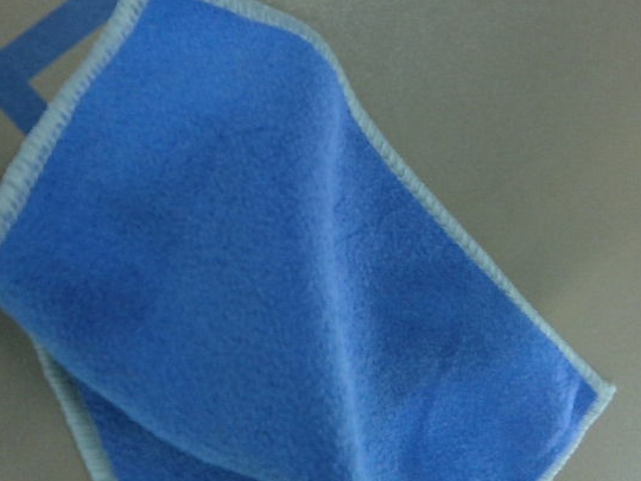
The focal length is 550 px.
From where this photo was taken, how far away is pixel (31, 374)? about 15.7 cm
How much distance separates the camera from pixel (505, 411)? about 21.2 cm
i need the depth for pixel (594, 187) about 21.0 cm
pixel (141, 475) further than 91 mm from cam yep
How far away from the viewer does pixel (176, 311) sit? about 15.6 cm
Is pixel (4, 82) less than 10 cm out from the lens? nope
